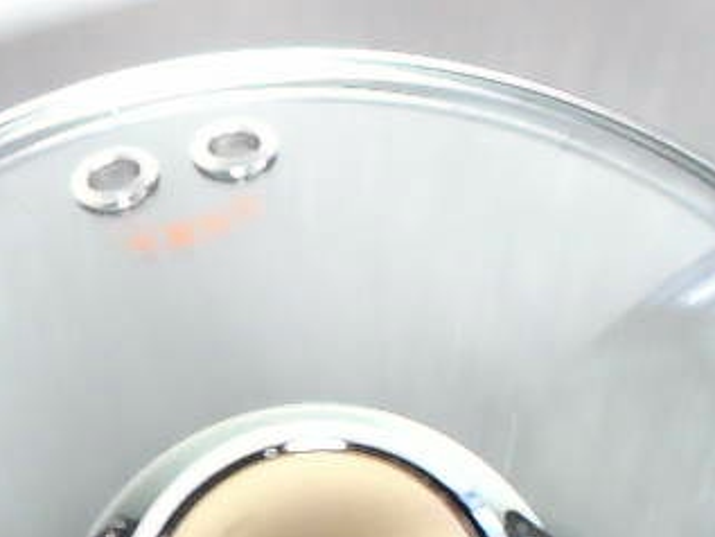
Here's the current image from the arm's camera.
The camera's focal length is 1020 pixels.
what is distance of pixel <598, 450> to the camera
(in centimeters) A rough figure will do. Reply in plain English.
From the lens, pixel <598, 450> is about 17 centimeters away.
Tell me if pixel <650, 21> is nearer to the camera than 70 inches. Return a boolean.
True
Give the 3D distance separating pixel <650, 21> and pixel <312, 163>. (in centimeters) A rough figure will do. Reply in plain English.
The 3D distance between pixel <650, 21> and pixel <312, 163> comes to 56 centimeters.
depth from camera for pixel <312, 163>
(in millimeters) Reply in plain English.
Pixel <312, 163> sits 187 millimeters from the camera.
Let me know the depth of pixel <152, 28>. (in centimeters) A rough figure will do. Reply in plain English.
The depth of pixel <152, 28> is 66 centimeters.
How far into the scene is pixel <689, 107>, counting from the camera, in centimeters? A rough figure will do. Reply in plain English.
Pixel <689, 107> appears at a camera distance of 65 centimeters.
